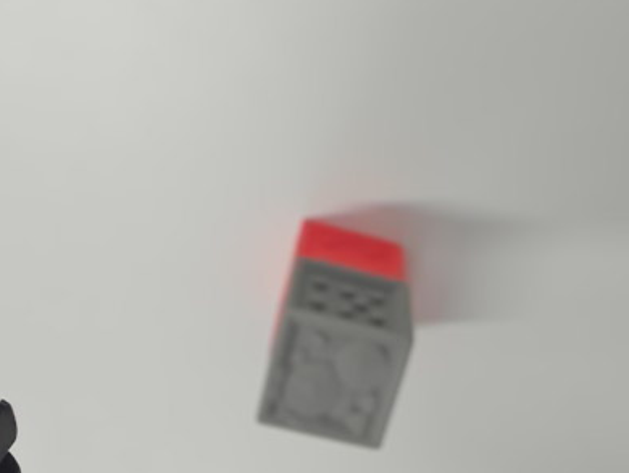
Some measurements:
* **the grey cube at pixel (334,362)/the spot at pixel (518,165) closer to camera:** The grey cube at pixel (334,362).
* **depth of the red cube at pixel (354,249):** 16.0 inches.
* **camera depth of the spot at pixel (221,194):** 16.5 inches.
* **the spot at pixel (2,108) distance to camera:** 16.2 inches.
* **the spot at pixel (470,179) distance from viewpoint:** 16.0 inches.
* **true distance the grey cube at pixel (334,362) to the red cube at pixel (354,249):** 3.4 inches.
* **sensor-to-spot at pixel (502,338) distance:** 17.2 inches.
